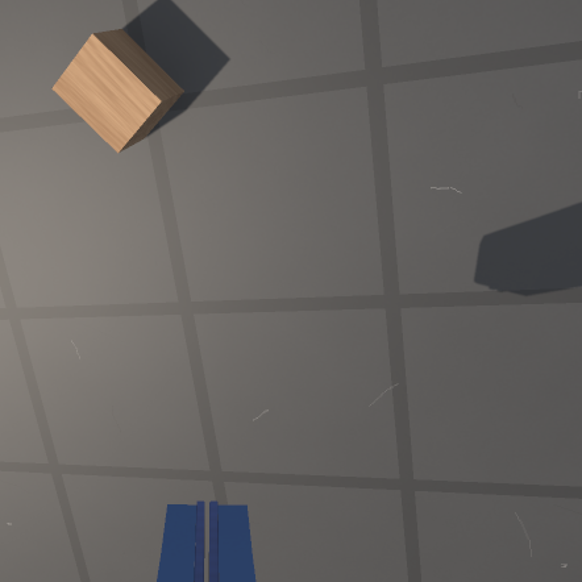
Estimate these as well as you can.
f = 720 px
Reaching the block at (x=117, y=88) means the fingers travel 2.2 cm left, 7.4 cm up and 6.4 cm forward.
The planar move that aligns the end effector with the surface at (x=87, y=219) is 3.5 cm left and 3.4 cm up.
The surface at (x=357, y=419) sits 7.9 cm from the gripper's fingertips.
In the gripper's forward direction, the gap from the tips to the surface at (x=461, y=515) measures 5.5 cm.
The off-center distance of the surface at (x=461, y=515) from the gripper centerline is 7.3 cm right.
